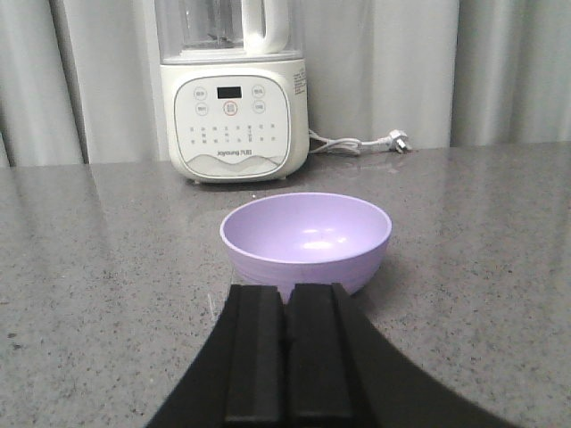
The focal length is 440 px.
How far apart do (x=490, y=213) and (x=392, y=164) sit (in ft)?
0.709

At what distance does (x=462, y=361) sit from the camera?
0.909 ft

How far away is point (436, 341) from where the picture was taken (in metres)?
0.296

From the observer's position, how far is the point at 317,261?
11.27 inches

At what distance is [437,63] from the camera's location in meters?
0.724

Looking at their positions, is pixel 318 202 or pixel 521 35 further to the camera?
pixel 521 35

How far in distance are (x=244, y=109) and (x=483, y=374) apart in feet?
1.325

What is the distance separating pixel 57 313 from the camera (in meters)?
0.349

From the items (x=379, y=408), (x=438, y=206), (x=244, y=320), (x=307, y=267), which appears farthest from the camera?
(x=438, y=206)

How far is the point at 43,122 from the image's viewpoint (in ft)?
2.486

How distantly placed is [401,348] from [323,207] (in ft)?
0.494

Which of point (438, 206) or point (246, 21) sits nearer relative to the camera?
point (438, 206)

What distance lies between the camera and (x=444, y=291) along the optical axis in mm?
351

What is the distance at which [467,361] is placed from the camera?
277 millimetres

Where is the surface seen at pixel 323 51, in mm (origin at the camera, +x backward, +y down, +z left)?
(-722, -245, -64)

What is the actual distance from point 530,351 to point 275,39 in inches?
17.64

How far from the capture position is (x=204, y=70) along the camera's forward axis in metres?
0.548

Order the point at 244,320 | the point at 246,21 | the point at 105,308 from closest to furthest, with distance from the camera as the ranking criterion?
the point at 244,320 < the point at 105,308 < the point at 246,21

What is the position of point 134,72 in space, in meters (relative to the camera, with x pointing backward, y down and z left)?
(-0.741, -0.215, 0.251)

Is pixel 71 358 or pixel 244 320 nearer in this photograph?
pixel 244 320

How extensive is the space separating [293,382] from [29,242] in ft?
1.590

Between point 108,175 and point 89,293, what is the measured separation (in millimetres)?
373

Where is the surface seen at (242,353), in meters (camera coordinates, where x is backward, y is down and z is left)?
(-0.085, 0.029, 0.008)
